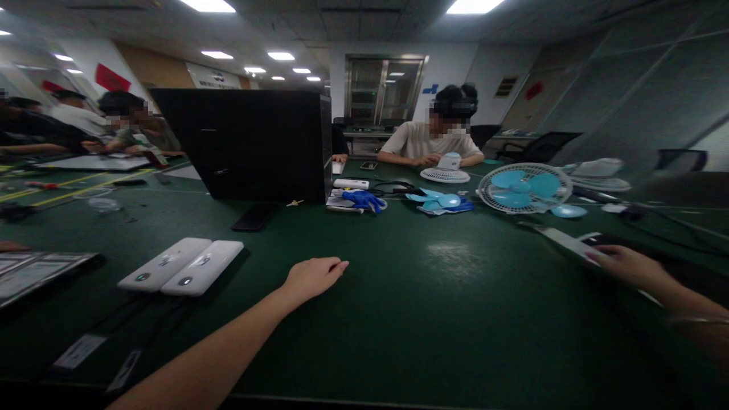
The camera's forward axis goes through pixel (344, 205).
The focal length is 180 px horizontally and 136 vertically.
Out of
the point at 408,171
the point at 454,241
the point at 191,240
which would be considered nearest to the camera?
the point at 191,240

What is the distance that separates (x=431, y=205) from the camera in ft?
2.052

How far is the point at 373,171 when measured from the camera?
3.226 feet

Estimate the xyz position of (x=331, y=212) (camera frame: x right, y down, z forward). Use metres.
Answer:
(-0.041, 0.031, 0.588)

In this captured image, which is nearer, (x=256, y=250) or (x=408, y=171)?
(x=256, y=250)

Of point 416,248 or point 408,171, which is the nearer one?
point 416,248

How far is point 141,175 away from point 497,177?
147.8cm

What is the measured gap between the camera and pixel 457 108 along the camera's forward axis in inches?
34.59

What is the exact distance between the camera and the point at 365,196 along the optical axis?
60.7 cm

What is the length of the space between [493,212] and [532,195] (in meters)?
0.138

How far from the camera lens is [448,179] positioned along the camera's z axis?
33.24 inches

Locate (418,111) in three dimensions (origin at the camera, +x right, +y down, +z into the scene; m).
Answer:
(1.992, -3.382, 4.920)

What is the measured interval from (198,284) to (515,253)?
26.43 inches

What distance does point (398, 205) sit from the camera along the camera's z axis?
637mm

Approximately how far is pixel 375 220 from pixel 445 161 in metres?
0.584

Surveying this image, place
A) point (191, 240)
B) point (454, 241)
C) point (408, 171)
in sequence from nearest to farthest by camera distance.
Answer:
point (191, 240) < point (454, 241) < point (408, 171)

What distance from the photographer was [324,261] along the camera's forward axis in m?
0.345

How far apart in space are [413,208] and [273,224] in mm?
449

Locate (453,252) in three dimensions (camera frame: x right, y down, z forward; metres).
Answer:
(0.264, 0.153, 0.444)

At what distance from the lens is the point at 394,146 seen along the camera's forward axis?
3.906ft

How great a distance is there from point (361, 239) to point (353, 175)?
54.8 centimetres

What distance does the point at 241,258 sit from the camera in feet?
1.336
